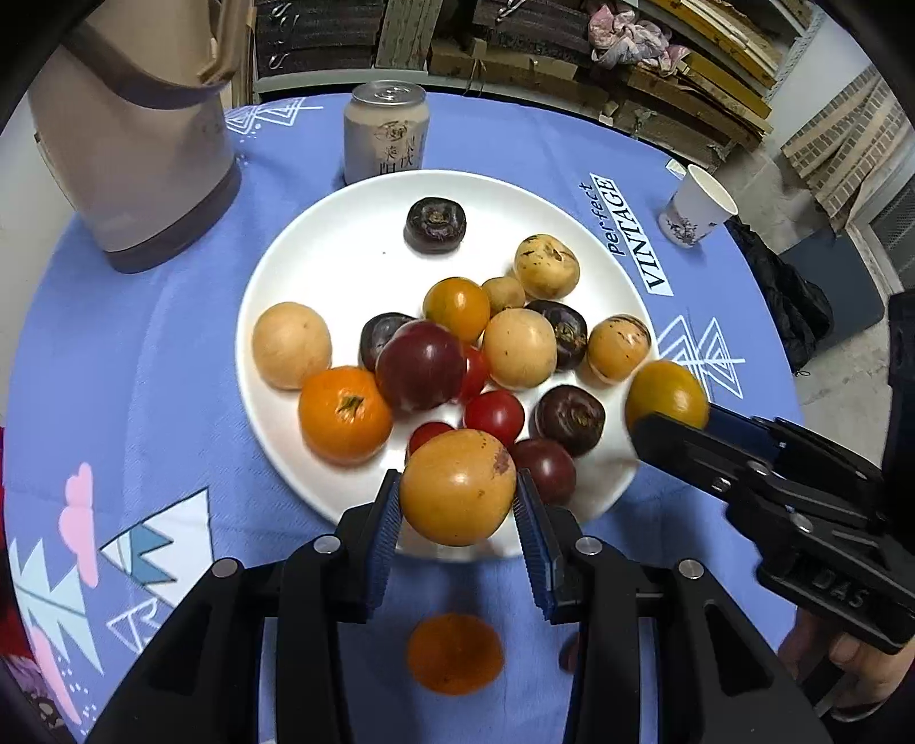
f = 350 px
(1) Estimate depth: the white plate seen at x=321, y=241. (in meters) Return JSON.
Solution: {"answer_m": 0.206}
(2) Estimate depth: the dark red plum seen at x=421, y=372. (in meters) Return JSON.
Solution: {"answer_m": 0.143}
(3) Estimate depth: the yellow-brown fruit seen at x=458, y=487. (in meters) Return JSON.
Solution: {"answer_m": 0.102}
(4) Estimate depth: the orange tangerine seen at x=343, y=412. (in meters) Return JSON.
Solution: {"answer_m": 0.146}
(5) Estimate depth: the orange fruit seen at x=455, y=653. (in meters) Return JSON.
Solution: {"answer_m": 0.132}
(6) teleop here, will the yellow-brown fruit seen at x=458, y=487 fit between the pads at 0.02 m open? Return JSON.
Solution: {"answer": false}
